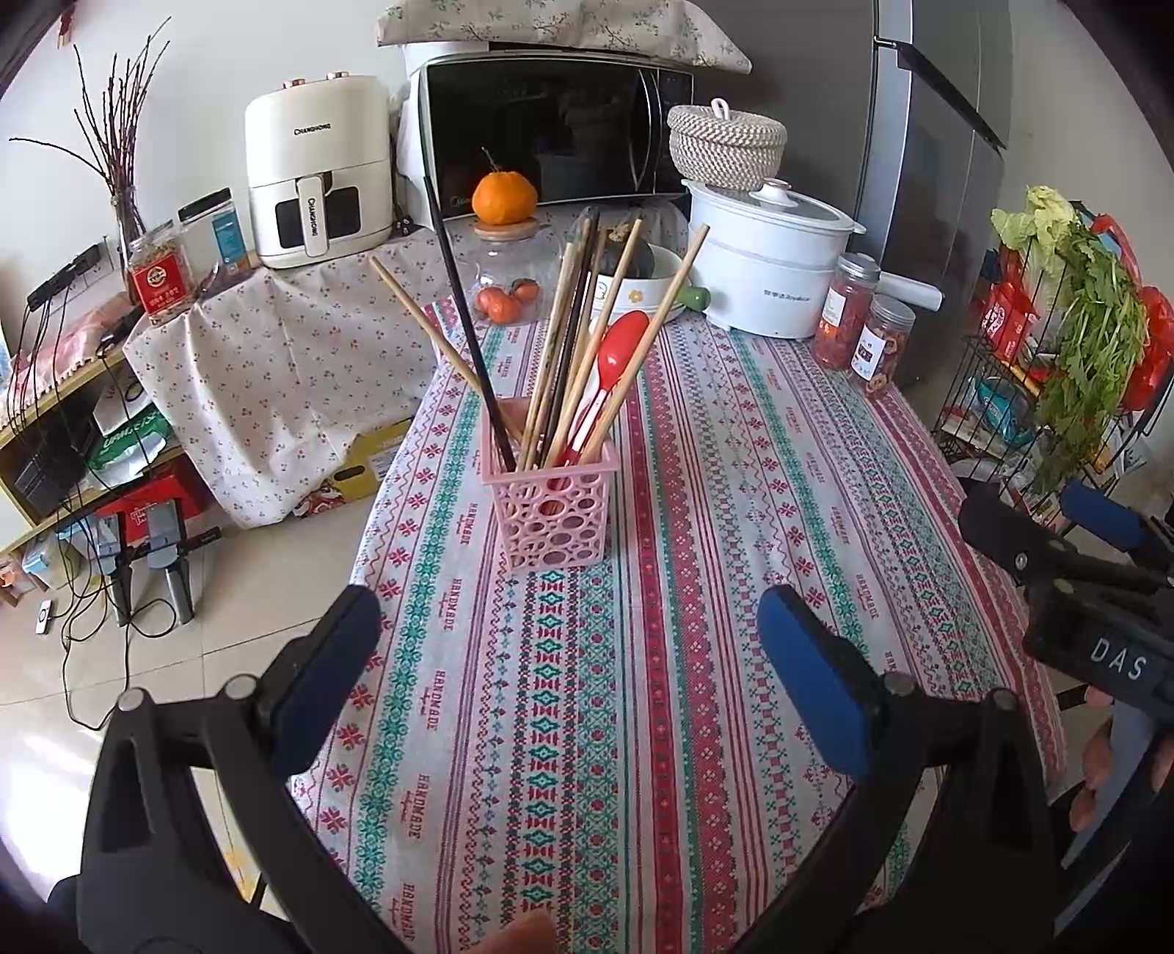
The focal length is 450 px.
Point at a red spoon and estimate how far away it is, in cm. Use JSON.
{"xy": [621, 339], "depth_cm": 25.2}
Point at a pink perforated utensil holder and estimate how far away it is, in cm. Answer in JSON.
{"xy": [552, 514], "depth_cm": 27.1}
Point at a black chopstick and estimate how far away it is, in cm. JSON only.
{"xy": [475, 349], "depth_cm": 25.3}
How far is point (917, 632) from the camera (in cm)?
24.7
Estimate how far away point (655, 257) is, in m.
0.557
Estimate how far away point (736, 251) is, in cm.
46.9
